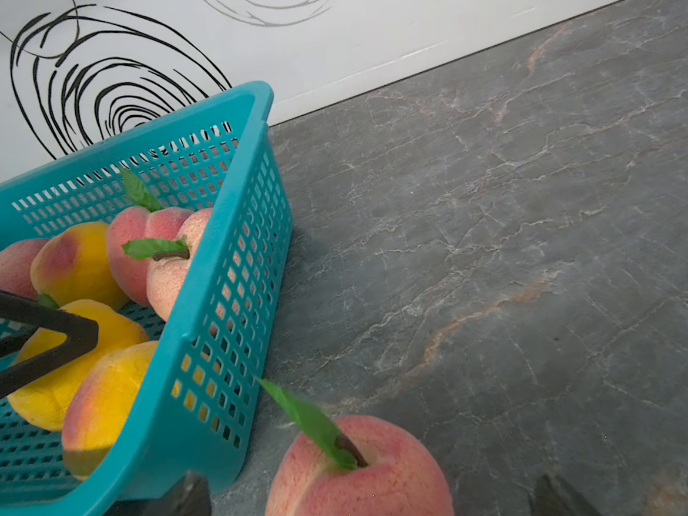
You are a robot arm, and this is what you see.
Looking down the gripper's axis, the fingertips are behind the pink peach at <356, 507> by 0.015 m.
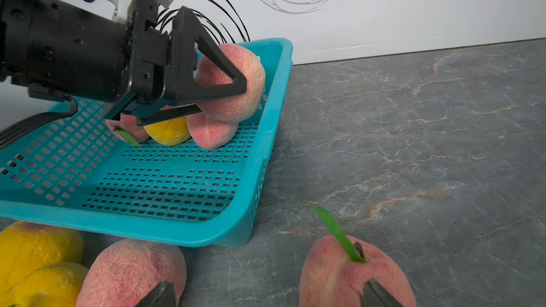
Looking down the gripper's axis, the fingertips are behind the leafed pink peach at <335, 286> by 0.021 m.
